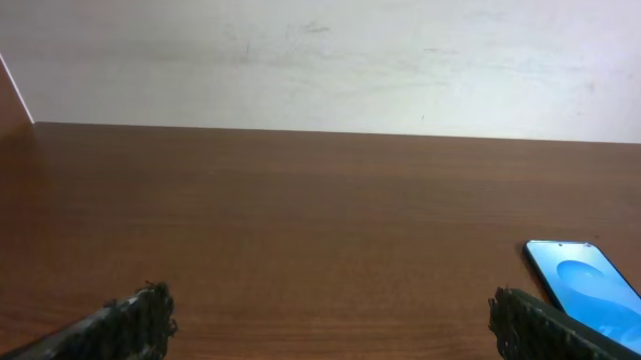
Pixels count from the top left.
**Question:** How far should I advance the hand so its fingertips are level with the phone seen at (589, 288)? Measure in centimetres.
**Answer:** 16.9

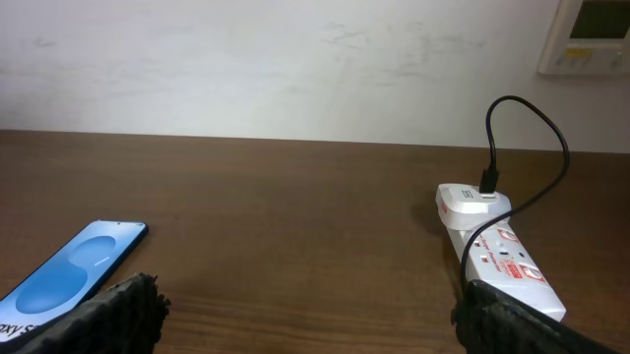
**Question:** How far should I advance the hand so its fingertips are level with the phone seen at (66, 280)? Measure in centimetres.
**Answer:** 16.2

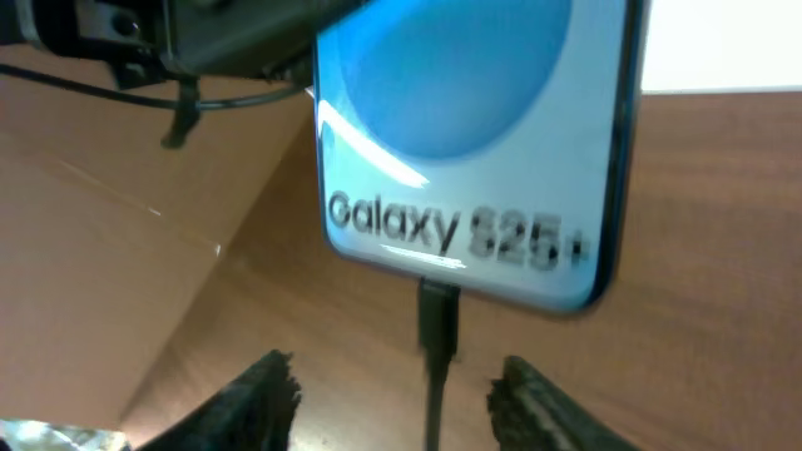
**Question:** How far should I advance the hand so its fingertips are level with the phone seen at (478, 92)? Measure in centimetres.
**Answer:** 0.9

